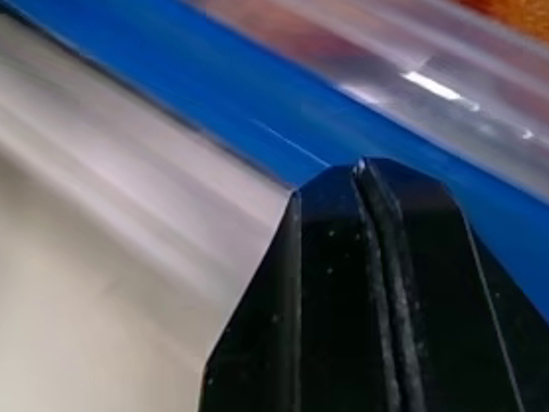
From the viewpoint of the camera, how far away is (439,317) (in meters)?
0.065

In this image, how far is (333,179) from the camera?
0.284ft

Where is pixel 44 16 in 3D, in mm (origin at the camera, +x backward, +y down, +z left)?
(-176, -43, 51)

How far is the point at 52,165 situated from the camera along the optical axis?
17.3 centimetres

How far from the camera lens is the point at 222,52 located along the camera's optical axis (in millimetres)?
147

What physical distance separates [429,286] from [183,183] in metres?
0.095

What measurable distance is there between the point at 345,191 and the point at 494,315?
23 millimetres

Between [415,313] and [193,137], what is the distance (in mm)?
103

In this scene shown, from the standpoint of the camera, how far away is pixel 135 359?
18.6 cm

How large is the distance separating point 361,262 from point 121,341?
0.128m

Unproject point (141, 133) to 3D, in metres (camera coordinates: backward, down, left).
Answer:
(-0.166, -0.015, 0.028)

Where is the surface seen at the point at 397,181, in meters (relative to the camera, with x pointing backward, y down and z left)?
(-0.085, -0.003, -0.013)

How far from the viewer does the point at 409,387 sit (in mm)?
61

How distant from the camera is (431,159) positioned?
0.114 metres

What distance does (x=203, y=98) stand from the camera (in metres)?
0.152

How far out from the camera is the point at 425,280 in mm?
69
